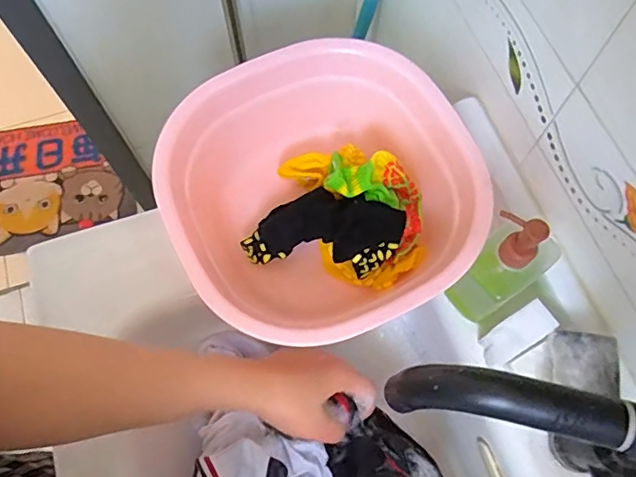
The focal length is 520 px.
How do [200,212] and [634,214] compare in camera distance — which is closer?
[634,214]

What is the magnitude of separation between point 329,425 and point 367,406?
0.145ft

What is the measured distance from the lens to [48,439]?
1.178 ft

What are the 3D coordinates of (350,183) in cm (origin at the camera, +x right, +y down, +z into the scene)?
(3.0, -5.1, 48.0)

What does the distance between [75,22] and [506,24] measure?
0.608 metres

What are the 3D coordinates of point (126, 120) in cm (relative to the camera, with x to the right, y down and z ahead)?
(-33.4, -20.6, 90.2)

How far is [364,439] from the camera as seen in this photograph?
459 millimetres

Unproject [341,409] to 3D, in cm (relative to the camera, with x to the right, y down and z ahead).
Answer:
(2.0, 14.7, 44.5)

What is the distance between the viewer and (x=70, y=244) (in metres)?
0.541

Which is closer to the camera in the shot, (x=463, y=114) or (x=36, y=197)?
(x=463, y=114)

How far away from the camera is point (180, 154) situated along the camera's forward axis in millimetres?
483

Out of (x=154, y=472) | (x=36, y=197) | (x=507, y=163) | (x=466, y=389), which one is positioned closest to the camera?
(x=466, y=389)

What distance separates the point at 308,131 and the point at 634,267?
0.336 meters

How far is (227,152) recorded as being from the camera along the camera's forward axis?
1.746ft

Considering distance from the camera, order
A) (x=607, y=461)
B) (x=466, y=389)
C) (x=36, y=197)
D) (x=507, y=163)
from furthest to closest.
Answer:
1. (x=36, y=197)
2. (x=507, y=163)
3. (x=607, y=461)
4. (x=466, y=389)

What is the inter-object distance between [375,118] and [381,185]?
0.342ft

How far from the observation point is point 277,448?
47.0 cm

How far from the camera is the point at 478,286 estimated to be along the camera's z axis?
488 mm

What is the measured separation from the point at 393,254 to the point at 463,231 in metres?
0.068

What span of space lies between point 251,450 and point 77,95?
2.166 ft

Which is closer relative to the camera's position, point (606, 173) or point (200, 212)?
point (606, 173)

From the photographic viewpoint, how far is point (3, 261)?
1418mm

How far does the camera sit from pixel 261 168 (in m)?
0.564
